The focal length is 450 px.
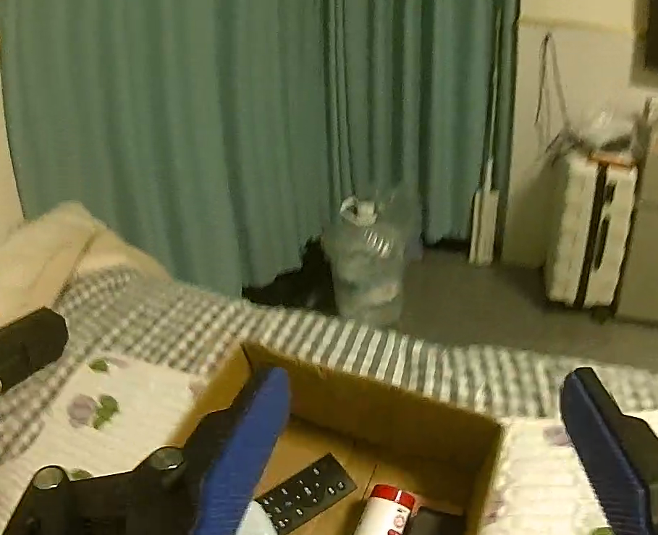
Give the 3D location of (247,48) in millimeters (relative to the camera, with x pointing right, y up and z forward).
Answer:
(-331, 787, 1491)

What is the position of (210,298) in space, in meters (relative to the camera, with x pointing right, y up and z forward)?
(-0.167, -0.043, 0.610)

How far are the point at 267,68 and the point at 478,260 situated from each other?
1.312 m

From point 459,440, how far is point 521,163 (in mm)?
1770

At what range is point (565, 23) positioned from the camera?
144.7cm

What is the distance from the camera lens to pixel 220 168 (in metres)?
1.511

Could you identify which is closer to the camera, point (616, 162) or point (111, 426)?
point (111, 426)

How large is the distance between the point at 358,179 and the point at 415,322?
85.9 centimetres

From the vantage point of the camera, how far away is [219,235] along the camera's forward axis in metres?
1.578

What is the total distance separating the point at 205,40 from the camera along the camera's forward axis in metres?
1.297

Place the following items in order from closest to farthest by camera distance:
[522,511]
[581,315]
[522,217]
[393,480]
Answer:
1. [522,511]
2. [393,480]
3. [581,315]
4. [522,217]

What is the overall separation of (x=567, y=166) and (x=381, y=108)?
0.977m

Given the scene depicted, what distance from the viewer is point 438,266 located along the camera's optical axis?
207.4 cm

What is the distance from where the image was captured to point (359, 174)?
2.223m

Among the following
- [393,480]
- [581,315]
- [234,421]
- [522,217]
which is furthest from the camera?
[522,217]

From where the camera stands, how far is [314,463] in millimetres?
355

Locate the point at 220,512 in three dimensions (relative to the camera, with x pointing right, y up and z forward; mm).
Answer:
(-24, -48, 77)

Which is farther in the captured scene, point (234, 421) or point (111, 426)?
point (111, 426)

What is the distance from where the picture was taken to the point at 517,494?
1.045 ft

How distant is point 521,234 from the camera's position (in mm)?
1943

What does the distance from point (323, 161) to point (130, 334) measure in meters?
1.782

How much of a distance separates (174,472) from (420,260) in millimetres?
2114
